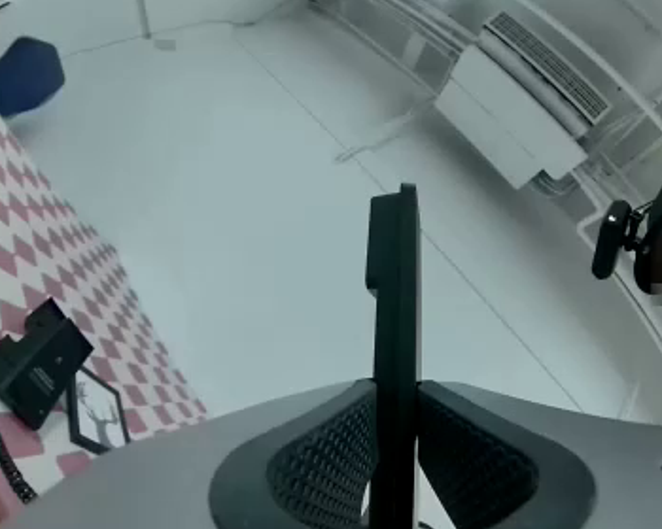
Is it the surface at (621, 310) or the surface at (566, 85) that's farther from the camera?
The surface at (621, 310).
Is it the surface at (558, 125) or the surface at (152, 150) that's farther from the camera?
The surface at (152, 150).
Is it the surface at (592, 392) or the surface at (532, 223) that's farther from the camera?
The surface at (532, 223).
